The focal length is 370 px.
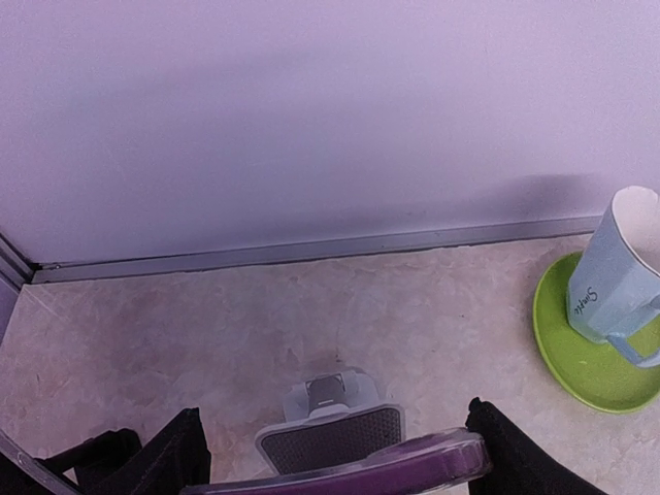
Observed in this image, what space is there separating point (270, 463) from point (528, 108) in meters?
0.285

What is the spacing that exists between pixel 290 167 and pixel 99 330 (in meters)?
0.239

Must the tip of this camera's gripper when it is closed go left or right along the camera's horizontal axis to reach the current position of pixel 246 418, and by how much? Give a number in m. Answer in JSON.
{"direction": "left", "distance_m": 0.063}

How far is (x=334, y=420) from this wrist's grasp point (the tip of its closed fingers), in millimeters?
46

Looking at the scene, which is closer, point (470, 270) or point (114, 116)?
point (114, 116)

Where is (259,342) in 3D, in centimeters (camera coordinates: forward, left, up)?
(27.9, 5.7, -7.5)

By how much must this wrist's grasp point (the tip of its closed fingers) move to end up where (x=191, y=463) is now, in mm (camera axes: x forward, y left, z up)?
(-14, 39, -7)

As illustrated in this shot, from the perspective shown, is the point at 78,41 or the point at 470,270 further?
the point at 470,270

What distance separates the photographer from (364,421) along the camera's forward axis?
0.455 feet

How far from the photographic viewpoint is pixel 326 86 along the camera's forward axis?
0.225 metres

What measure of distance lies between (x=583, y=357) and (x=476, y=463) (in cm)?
24.5

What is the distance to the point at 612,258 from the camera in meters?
0.181

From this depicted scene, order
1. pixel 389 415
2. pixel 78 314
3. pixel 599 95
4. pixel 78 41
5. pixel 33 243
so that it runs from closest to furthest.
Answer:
pixel 389 415, pixel 78 41, pixel 599 95, pixel 78 314, pixel 33 243

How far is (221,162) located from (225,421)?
0.649 ft

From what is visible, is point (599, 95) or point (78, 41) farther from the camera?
point (599, 95)

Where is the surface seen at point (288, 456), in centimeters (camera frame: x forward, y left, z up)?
(14.3, 1.9, -9.2)

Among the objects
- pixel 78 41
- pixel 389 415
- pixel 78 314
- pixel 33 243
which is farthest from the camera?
pixel 33 243

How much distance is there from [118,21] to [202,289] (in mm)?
233

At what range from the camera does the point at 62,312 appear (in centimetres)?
31.2

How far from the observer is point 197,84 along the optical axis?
0.217 metres

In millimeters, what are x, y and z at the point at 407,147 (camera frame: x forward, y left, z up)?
(267, -58, 76)

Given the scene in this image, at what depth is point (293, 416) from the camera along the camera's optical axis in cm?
23.7

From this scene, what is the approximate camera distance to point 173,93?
220 millimetres

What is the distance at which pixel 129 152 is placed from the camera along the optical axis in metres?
0.256

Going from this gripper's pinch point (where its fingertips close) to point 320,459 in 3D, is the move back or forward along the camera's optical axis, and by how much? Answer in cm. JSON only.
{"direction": "forward", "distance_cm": 5.2}

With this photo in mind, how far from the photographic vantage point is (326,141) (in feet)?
0.858

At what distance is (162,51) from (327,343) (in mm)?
241
